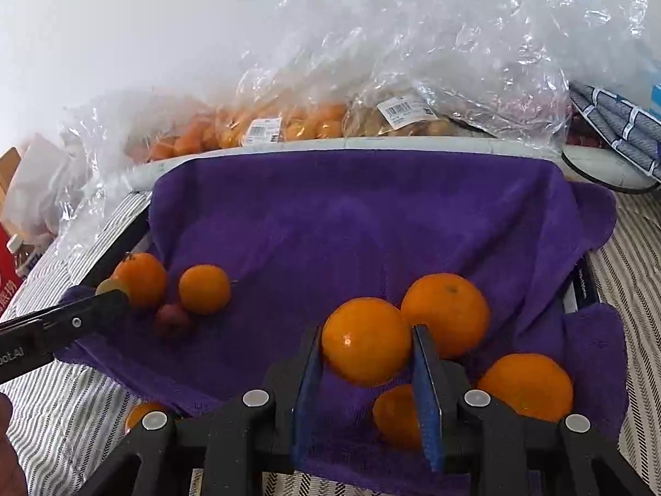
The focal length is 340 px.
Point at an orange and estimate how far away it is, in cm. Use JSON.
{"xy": [367, 340], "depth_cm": 10.3}
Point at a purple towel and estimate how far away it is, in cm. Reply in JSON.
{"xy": [360, 215], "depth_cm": 23.9}
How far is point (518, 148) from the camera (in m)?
0.239
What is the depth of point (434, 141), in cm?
26.5
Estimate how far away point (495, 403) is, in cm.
7.4
